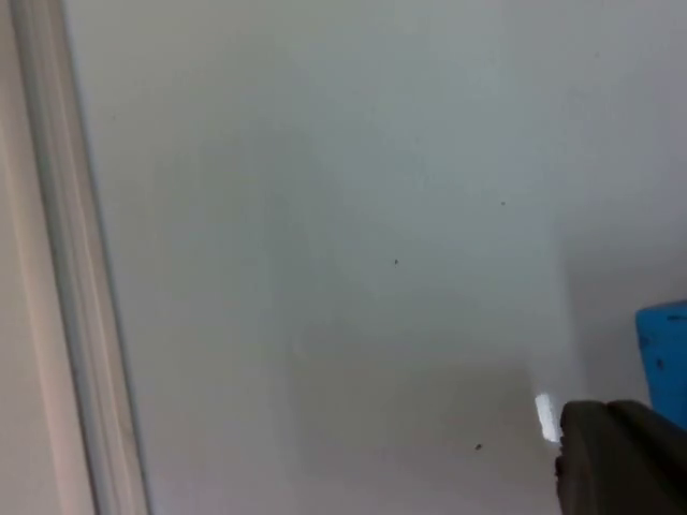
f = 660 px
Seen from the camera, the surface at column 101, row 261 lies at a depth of 0.143 meters.
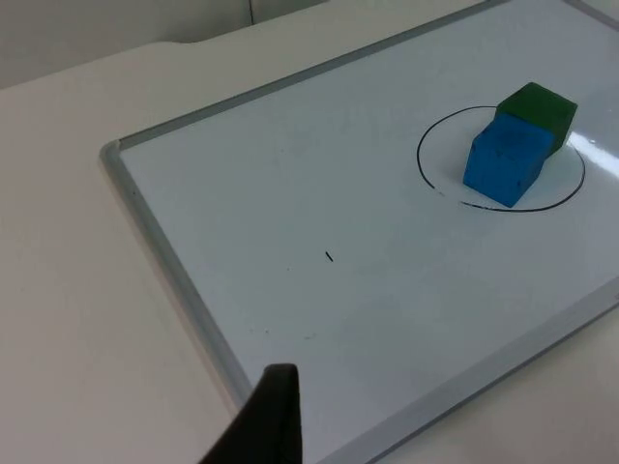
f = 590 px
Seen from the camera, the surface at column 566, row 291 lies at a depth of 0.452 meters.
